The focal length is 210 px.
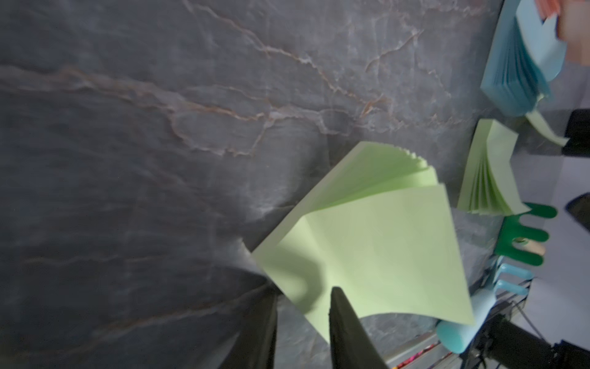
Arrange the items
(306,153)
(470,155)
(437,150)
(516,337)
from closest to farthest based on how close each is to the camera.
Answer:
(306,153), (437,150), (470,155), (516,337)

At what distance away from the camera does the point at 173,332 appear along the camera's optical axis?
7.6cm

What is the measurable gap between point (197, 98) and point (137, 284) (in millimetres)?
60

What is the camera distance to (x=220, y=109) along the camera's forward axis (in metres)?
0.071

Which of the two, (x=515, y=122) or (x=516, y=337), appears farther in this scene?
(x=516, y=337)

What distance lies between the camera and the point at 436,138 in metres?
0.149

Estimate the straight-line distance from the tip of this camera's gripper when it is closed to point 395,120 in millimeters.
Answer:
105

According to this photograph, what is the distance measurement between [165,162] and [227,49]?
4.1cm

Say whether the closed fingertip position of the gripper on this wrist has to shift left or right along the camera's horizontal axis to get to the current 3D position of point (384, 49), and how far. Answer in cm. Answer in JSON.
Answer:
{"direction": "right", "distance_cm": 4.5}

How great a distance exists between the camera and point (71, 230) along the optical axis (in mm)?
57

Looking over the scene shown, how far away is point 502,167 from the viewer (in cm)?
19.1

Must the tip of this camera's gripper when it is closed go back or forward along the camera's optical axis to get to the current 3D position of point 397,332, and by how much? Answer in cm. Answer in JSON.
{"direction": "forward", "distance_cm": 7.5}

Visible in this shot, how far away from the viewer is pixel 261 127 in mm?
80

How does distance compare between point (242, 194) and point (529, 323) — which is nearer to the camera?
point (242, 194)

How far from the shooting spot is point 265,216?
0.088m

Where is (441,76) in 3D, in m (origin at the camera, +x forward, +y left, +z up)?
(0.139, -0.096, 0.066)

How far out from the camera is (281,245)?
8.8 cm

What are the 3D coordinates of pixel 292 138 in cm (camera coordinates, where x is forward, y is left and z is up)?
(8.8, 0.2, 1.7)

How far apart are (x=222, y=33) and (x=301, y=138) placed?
0.145 feet

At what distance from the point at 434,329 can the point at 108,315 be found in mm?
267

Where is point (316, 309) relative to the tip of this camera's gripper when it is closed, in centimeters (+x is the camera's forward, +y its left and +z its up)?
(0.6, -0.9, -0.8)

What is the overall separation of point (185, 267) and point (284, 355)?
72 millimetres

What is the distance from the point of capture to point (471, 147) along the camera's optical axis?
0.183m

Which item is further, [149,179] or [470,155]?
[470,155]

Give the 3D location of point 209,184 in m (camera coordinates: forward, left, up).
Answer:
(0.074, 0.031, -0.001)

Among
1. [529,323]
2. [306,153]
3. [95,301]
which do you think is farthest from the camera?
[529,323]

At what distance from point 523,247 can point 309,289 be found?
330 mm
